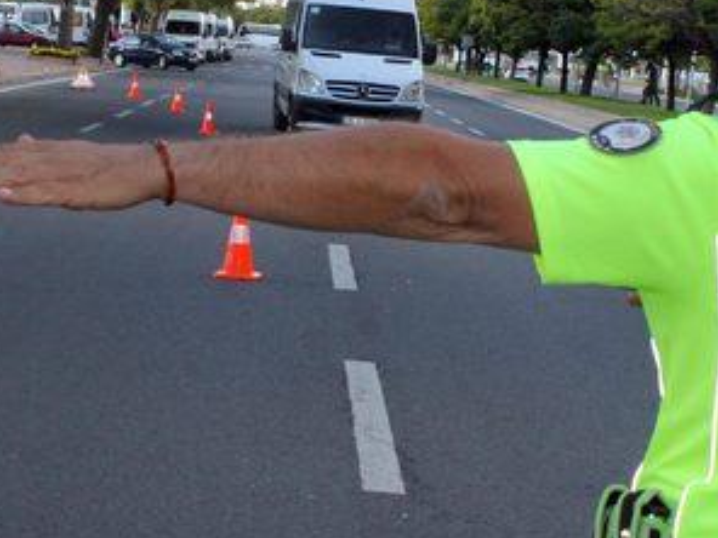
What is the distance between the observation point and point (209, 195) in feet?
6.03

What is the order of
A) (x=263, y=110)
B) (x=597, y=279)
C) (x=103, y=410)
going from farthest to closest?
(x=263, y=110) > (x=103, y=410) > (x=597, y=279)

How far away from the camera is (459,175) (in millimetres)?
1766

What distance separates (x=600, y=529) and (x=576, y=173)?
0.50m

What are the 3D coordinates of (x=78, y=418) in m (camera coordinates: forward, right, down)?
(7.08, -1.18, 0.63)

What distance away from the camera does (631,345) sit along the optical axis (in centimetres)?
1002

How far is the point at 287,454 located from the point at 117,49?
62.6 meters

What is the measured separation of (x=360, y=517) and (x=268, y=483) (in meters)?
0.51

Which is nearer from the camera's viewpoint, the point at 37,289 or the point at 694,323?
the point at 694,323

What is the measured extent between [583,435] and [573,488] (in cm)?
95

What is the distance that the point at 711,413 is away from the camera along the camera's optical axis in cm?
183

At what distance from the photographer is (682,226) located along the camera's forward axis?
1.73 meters

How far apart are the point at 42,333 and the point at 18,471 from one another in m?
2.89

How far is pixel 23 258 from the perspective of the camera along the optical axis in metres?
11.9

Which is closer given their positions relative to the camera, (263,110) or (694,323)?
(694,323)

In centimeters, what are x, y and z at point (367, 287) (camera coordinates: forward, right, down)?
(1169, 6, 13)

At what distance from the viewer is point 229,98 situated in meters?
41.7

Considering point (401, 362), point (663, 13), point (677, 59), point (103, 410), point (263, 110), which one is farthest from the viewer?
point (677, 59)

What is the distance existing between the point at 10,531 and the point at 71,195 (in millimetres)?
3830

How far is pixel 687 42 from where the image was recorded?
52.8 metres

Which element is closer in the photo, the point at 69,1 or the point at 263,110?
the point at 263,110

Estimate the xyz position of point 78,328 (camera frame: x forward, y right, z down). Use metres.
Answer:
(9.26, -1.55, 0.33)

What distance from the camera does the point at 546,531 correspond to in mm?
5827
